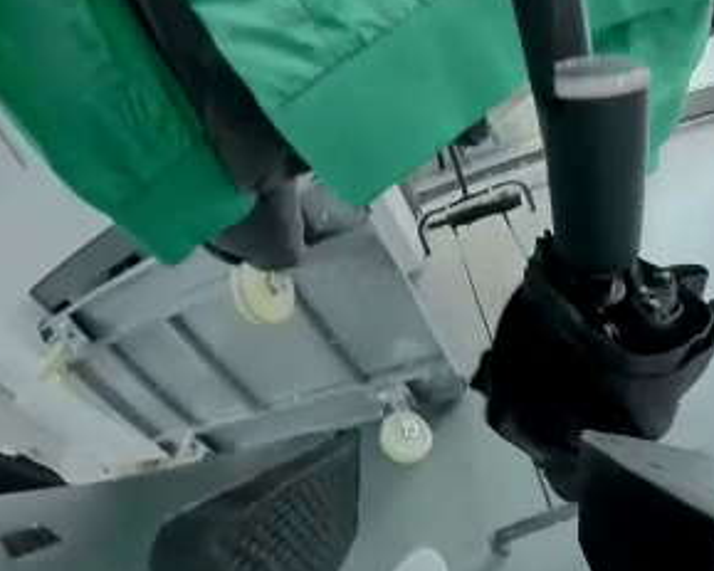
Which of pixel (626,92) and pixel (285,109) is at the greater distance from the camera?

pixel (285,109)

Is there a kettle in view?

No, there isn't one.

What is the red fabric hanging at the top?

It's green, not red; it looks like a garment.

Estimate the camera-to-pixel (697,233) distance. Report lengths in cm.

85.3

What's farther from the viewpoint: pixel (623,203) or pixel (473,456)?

pixel (473,456)

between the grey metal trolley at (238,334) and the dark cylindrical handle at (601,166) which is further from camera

grey metal trolley

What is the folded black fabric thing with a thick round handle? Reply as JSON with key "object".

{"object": "umbrella"}

